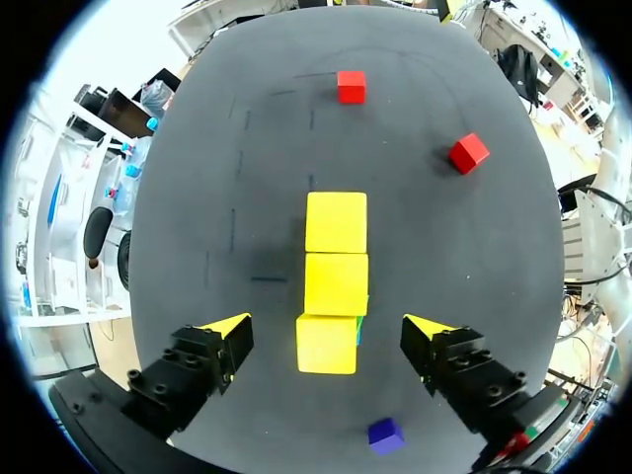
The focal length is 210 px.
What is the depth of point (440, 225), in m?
0.182
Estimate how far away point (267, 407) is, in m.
0.175
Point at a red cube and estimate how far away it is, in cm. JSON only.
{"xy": [352, 81], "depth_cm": 17.9}
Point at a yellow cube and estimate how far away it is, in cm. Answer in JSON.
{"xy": [337, 214], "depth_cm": 10.3}
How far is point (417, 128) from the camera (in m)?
0.196
